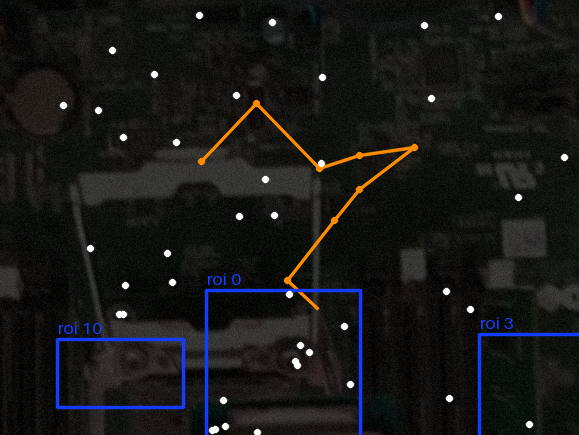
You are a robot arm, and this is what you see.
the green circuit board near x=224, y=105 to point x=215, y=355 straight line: 8 cm.
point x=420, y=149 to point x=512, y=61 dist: 4 cm.
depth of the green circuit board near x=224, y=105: 22 cm.
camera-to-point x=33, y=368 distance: 21 cm.
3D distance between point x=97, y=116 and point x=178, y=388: 9 cm.
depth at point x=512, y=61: 23 cm.
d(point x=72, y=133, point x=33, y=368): 7 cm.
